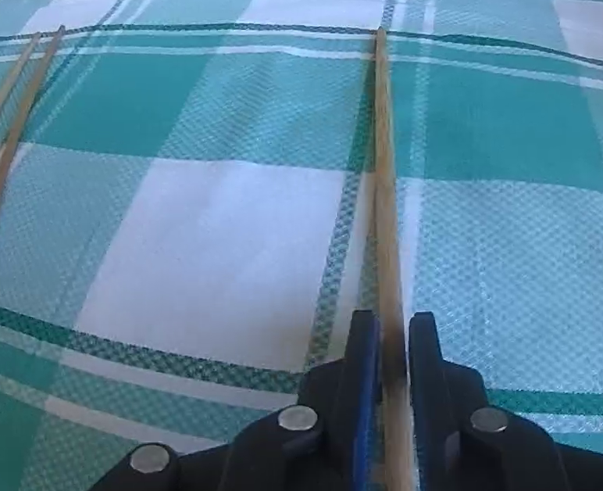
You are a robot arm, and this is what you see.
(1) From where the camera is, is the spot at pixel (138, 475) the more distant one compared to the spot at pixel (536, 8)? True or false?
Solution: false
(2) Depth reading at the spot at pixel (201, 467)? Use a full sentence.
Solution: Relative to the camera, the spot at pixel (201, 467) sits at a depth of 7.4cm.
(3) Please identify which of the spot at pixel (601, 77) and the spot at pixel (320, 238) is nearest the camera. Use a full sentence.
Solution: Of the two, the spot at pixel (601, 77) and the spot at pixel (320, 238), the one nearest the camera is the spot at pixel (320, 238).
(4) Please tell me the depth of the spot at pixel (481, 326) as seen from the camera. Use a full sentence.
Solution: The z-distance from the camera to the spot at pixel (481, 326) is 13.2cm.
